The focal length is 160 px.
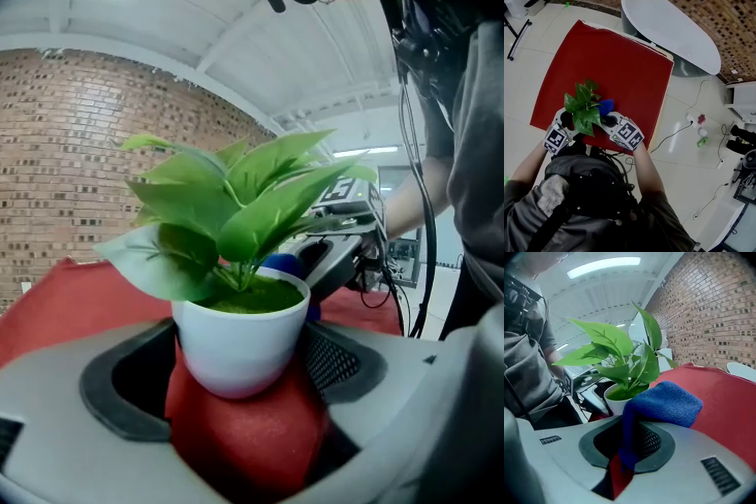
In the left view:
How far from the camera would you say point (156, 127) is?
3.622 ft

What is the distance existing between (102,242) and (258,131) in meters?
2.526

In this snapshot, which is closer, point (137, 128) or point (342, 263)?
point (342, 263)

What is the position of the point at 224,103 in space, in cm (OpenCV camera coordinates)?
(-33.2, -197.9, 158.0)

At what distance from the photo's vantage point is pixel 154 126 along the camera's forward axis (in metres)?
1.088

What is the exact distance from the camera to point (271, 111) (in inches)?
91.04

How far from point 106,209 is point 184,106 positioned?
1.367 m

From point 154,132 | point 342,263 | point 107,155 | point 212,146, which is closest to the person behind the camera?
point 342,263

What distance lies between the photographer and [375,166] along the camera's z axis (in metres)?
3.244

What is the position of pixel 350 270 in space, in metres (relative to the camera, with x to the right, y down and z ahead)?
(0.115, 0.022, 0.168)

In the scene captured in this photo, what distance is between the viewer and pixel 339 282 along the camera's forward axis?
0.164 m

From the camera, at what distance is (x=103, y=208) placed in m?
0.948

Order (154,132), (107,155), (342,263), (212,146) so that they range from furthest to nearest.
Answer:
1. (212,146)
2. (154,132)
3. (107,155)
4. (342,263)

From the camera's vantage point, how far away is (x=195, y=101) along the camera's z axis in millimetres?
1305

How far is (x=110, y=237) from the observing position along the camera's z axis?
1024 mm

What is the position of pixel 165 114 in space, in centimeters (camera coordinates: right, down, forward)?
(-85.5, -140.3, 112.6)

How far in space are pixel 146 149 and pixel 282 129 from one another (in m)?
2.416

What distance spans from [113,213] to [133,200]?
21.0 cm

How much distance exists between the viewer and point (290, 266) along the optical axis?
7.06 inches

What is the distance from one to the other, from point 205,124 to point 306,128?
196.6cm

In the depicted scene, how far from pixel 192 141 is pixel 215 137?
1.105 ft

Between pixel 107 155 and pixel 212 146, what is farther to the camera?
pixel 212 146

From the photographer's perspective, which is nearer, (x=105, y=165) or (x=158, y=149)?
(x=105, y=165)
